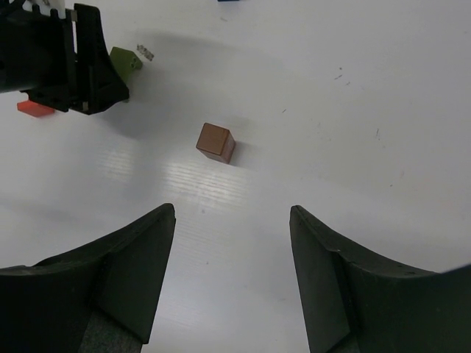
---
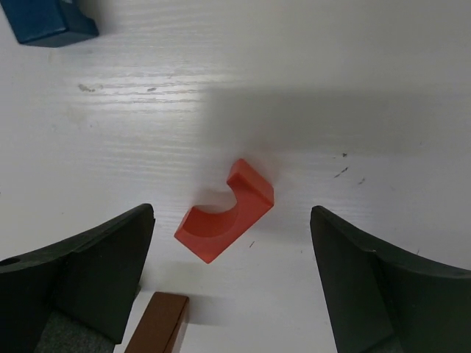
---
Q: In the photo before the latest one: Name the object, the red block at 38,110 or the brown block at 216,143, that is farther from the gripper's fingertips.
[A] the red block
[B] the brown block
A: A
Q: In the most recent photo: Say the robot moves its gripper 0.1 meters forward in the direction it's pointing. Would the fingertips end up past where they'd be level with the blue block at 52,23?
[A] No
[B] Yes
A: B
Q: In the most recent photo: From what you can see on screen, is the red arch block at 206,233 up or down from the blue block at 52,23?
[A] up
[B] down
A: B
